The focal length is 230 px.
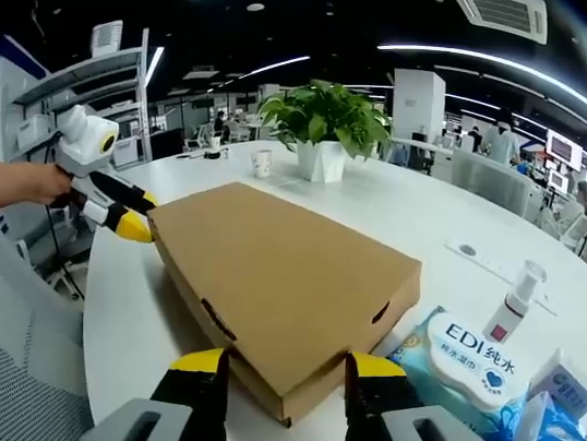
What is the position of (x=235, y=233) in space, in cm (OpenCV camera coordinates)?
(-5.0, 1.0, 19.3)

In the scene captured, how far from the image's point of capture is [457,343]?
0.398 feet

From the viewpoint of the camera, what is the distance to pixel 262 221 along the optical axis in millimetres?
214

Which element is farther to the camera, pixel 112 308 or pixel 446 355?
pixel 112 308

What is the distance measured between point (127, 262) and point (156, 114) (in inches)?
263.91

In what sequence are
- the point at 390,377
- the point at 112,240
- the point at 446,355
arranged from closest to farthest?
the point at 390,377 < the point at 446,355 < the point at 112,240

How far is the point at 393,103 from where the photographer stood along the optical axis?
4640mm

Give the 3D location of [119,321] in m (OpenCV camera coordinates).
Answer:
(-0.213, 0.116, 0.201)

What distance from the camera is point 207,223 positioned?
0.689 ft

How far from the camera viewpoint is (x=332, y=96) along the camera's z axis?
1.801 ft

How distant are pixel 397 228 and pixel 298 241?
1.041ft

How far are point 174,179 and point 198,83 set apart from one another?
6309 millimetres

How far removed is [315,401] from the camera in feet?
0.341

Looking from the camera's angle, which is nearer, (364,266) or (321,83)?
(364,266)

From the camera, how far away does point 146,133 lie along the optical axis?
162.3 cm

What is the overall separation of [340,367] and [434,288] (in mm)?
237

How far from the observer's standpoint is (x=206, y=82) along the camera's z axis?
5.400 m

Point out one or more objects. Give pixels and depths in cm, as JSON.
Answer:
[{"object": "potted plant", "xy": [325, 129], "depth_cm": 52.2}]
